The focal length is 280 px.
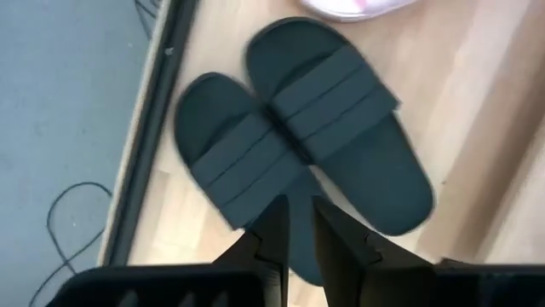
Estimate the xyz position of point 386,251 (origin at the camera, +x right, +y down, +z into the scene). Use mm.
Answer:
(25, 22, 62)

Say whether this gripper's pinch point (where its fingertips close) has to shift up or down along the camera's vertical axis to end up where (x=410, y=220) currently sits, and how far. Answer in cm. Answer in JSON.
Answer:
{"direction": "down", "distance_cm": 4.4}

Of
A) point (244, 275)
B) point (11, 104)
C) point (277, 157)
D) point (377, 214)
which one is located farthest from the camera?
point (11, 104)

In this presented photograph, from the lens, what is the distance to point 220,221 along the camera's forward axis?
0.957 feet

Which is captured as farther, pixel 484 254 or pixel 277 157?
pixel 484 254

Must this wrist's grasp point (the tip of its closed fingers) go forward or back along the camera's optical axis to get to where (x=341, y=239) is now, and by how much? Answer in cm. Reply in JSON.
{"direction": "back", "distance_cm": 4.0}

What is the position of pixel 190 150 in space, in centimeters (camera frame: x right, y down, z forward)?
(-7.4, -0.5, 24.3)

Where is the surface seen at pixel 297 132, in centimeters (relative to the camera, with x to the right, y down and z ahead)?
(1.9, -1.9, 22.6)

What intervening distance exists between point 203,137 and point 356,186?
0.149 metres

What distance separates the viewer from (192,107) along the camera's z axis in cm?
23.9

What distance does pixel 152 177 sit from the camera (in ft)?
0.910

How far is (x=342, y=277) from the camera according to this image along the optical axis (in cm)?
7.0

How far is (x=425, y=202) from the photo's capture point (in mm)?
271

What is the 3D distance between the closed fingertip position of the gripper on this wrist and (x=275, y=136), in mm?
121

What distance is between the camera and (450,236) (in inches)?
12.39

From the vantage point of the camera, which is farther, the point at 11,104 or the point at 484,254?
the point at 11,104

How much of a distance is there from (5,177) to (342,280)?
1341 mm

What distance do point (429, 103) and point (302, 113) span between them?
0.150m

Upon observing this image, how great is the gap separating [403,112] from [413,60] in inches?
1.99

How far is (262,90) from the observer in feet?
0.794

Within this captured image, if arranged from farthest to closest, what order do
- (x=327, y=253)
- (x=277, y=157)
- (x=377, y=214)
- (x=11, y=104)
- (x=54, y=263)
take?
1. (x=54, y=263)
2. (x=11, y=104)
3. (x=377, y=214)
4. (x=277, y=157)
5. (x=327, y=253)

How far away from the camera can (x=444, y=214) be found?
0.308m

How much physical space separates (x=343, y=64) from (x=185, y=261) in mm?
254

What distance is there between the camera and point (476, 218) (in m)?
0.312

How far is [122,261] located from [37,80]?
3.246 ft

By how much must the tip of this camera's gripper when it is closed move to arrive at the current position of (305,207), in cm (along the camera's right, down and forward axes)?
(2.0, 3.2, 16.3)

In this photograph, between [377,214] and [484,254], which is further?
[484,254]
